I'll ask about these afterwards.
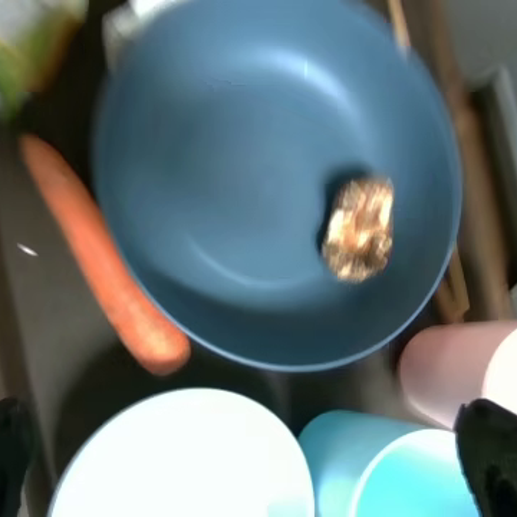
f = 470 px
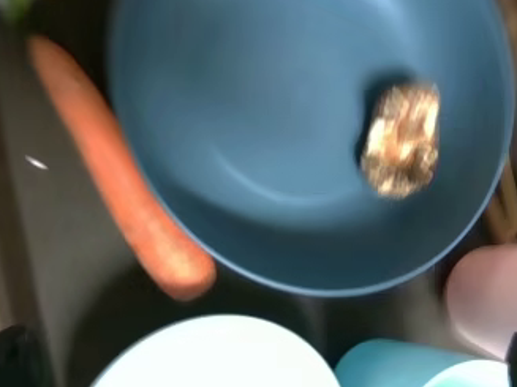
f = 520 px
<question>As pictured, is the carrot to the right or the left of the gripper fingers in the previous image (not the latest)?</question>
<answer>Left.</answer>
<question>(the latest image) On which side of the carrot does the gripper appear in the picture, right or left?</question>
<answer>Right.</answer>
